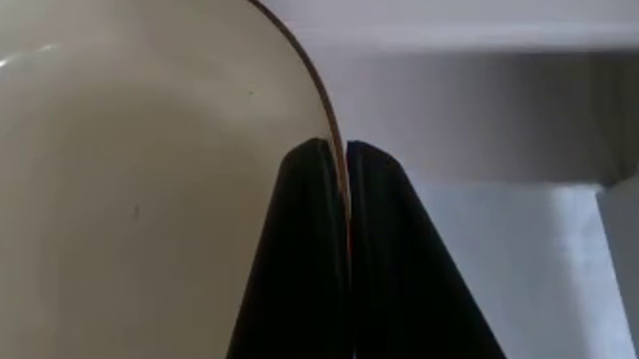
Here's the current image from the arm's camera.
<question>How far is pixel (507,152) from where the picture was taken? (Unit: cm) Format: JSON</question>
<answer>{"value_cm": 53.6}</answer>
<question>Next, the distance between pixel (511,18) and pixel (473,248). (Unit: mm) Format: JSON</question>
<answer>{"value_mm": 415}</answer>
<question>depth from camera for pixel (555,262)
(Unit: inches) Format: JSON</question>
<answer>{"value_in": 24.1}</answer>
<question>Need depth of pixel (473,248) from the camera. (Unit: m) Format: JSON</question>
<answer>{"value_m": 0.623}</answer>
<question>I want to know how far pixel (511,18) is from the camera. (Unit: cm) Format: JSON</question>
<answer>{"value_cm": 23.6}</answer>
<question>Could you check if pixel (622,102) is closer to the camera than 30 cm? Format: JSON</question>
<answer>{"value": false}</answer>
